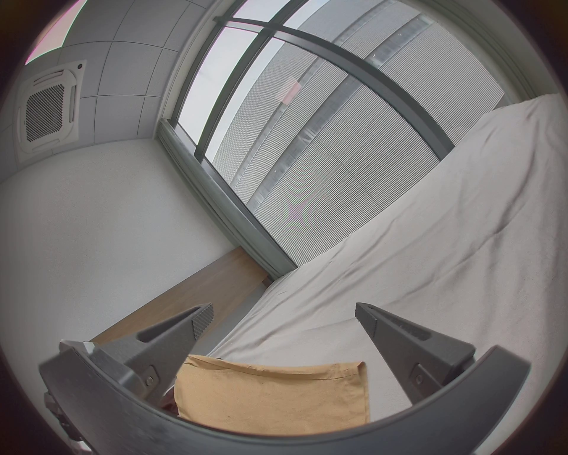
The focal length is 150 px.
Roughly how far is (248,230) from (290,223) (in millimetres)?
377

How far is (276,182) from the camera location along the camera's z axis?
122.4 centimetres

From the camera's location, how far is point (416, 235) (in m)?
0.343

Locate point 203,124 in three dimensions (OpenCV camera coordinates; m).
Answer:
(-0.913, -1.182, 1.423)

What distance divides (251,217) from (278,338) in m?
1.105

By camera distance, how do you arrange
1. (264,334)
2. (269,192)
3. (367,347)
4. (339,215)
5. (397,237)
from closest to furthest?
(367,347), (397,237), (264,334), (339,215), (269,192)

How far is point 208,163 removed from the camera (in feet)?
5.035

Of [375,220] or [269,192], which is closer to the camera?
[375,220]

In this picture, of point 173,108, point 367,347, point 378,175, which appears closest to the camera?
point 367,347

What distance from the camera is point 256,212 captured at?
1422mm

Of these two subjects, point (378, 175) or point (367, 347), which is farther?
point (378, 175)

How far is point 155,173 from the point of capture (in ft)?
4.455

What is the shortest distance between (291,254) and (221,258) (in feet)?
2.015

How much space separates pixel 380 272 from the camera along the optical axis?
35.8cm

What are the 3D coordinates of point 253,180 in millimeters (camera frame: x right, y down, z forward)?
(-273, -428, 1331)

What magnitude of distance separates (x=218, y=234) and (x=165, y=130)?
155.5 cm

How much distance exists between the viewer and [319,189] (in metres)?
1.067

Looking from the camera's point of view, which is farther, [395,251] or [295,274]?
[295,274]

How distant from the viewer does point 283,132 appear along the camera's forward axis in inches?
41.62

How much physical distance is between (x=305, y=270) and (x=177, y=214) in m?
1.268

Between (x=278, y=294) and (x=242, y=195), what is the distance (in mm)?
978

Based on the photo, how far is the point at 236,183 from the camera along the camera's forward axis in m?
1.445

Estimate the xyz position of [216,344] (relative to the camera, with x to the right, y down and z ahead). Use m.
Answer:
(-0.439, 0.762, 0.797)
